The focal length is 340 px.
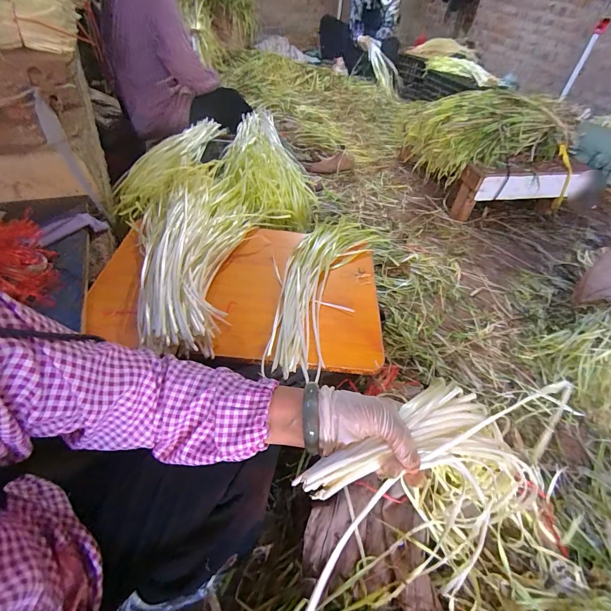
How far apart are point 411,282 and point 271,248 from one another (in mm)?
634

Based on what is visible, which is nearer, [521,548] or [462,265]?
[521,548]

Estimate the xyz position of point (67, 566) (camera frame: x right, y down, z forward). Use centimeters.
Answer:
(-24.7, 27.1, 35.2)

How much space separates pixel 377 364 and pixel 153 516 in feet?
1.47

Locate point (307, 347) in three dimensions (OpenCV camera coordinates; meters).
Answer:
(0.003, 0.079, 0.634)

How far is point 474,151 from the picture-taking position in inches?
54.47

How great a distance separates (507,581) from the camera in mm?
563

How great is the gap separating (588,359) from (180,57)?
171.1 cm

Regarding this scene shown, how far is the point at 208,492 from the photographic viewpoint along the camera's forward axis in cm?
56.7

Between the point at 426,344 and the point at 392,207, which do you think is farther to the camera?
the point at 392,207

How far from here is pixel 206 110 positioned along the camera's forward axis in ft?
4.66

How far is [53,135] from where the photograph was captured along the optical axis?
2.344ft

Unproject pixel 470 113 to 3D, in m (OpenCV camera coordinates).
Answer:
(0.668, -0.778, 1.370)

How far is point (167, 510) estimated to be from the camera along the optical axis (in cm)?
54.5

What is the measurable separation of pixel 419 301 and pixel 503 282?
37.9cm

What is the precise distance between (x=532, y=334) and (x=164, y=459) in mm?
1178

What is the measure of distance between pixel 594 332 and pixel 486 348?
10.83 inches

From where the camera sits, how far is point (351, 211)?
1573mm

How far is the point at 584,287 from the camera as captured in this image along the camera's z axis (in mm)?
1120

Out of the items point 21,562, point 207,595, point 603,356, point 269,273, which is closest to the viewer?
point 21,562

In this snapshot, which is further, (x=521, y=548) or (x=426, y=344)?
(x=426, y=344)

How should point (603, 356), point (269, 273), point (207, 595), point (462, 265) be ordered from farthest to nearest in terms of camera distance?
point (462, 265) > point (603, 356) > point (269, 273) > point (207, 595)

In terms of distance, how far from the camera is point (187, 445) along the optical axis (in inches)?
14.26
